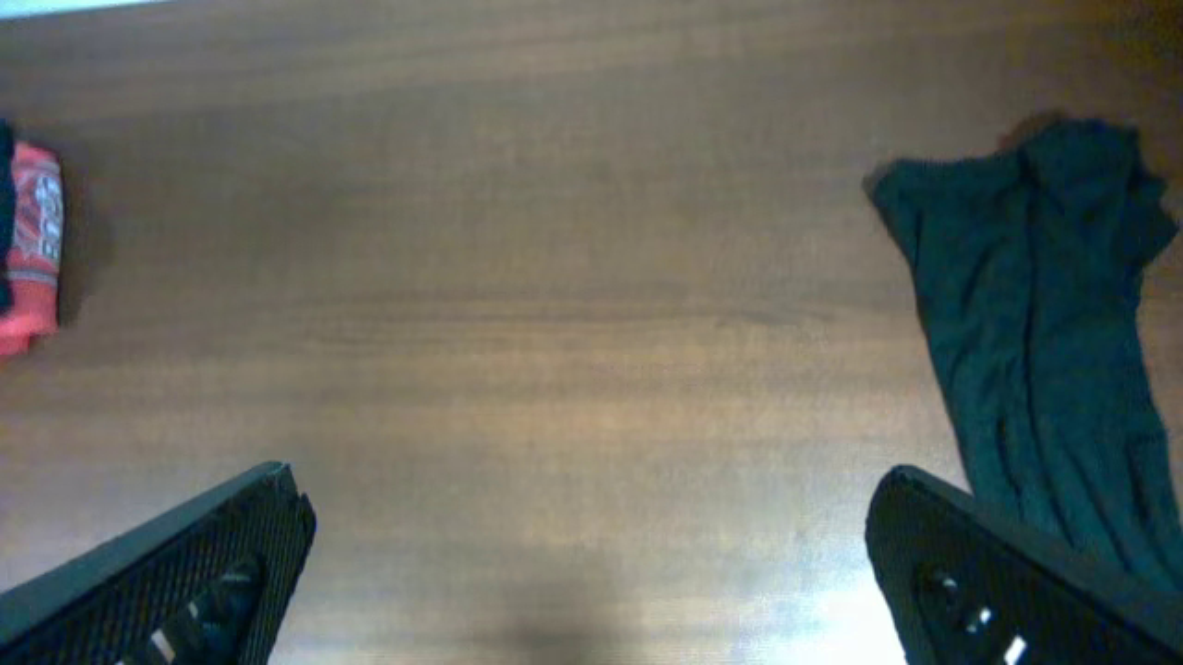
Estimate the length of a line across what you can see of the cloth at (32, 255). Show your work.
Physical span ≈ 20.4 cm
Opposite edges: (26, 349), (39, 150)
Span in pixels = √((39 − 26)² + (349 − 150)²) = 199 px
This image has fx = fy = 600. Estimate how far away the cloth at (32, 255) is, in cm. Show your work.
Distance = focal length × physical span ÷ span in pixels = 600 × 20.4 ÷ 199 = 61.5 cm
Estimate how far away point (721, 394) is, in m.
0.513
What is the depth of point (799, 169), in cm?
55.4
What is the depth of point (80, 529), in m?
0.542
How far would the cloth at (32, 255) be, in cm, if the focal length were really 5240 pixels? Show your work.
Distance = focal length × physical span ÷ span in pixels = 5240 × 20.4 ÷ 199 = 537.2 cm
